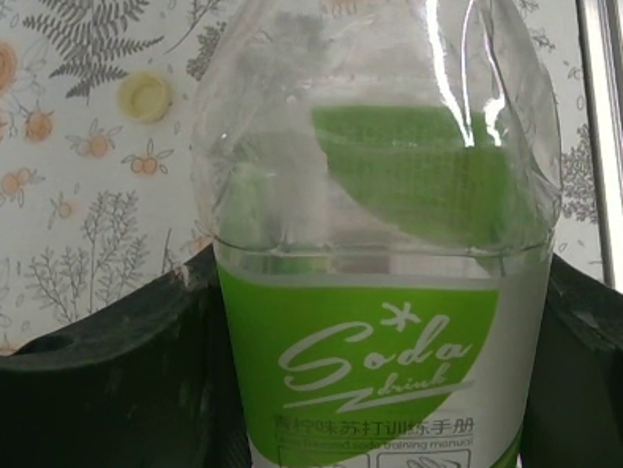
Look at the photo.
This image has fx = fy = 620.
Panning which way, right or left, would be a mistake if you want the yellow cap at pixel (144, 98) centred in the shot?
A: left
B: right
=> B
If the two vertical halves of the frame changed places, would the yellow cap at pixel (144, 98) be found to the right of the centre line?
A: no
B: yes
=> B
